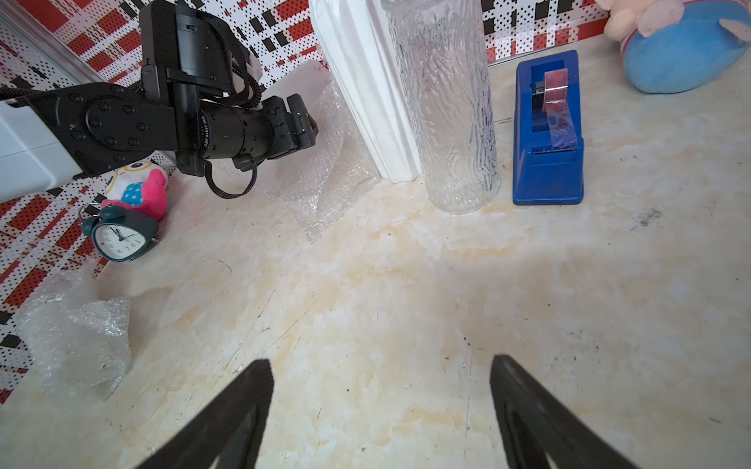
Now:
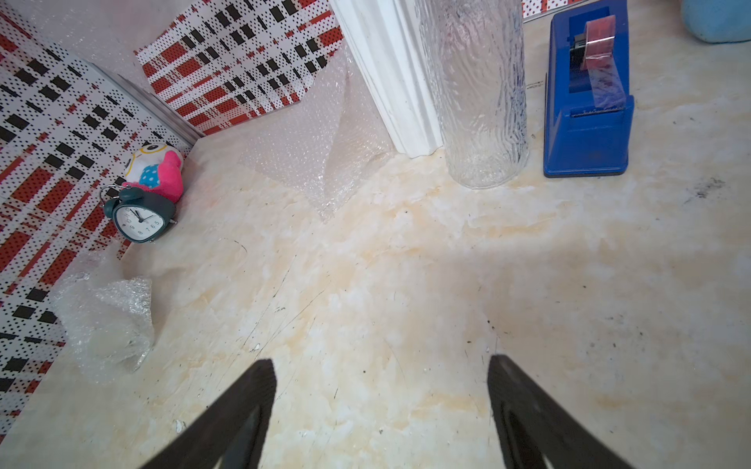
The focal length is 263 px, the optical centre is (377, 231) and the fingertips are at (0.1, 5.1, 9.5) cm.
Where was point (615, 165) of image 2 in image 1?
[573, 196]
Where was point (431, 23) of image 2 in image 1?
[409, 72]
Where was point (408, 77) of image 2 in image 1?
[391, 113]
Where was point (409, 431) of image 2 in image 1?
[391, 448]
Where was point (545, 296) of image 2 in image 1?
[514, 314]
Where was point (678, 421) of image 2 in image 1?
[629, 426]
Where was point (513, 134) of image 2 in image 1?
[484, 166]
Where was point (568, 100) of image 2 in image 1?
[531, 138]
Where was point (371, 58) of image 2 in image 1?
[357, 95]
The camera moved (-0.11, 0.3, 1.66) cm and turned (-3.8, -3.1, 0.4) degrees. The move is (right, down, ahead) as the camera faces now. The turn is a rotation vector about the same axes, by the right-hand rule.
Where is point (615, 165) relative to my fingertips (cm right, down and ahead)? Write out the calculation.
Match in image 1: (573, 196)
Lens distortion: small
With the camera's turn undone = (573, 196) rotated by (3.8, 3.1, -0.4) degrees = (598, 175)
Disparity in x = 598 - 615 = -17 px
Pixels from centre = 598 - 377 = 221 px
Depth = (focal length * move right - pixels from centre * move ahead) / disparity = (263 * (-0.11) - 221 * 1.66) / (-17) = (-28.93 - 366.86) / (-17) = -395.79 / (-17) = 23.3 cm
Right of the camera: about 21.1 cm
Down from the camera: about -5.4 cm
Offset = (right, down, depth) - fingertips = (21.1, -5.4, 23.3) - (0.1, 5.1, 9.5) = (21.0, -10.5, 13.8) cm
Between the fingers? no
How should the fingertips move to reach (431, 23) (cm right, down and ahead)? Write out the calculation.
Match in image 1: (409, 72)
Lens distortion: small
With the camera's turn undone = (409, 72) rotated by (3.8, 3.1, -0.4) degrees = (424, 45)
Disparity in y = 45 - 23 = 22 px
Pixels from centre = 45 - 231 = -186 px
Depth = (focal length * move down - pixels from centre * move ahead) / disparity = (263 * 0.3 - (-186) * 1.66) / 22 = (78.9 - (-308.76)) / 22 = 387.66 / 22 = 17.6 cm
Right of the camera: about 3.6 cm
Down from the camera: about -13.0 cm
Offset = (right, down, depth) - fingertips = (3.6, -13.0, 17.6) - (0.1, 5.1, 9.5) = (3.5, -18.1, 8.1) cm
Between the fingers? no
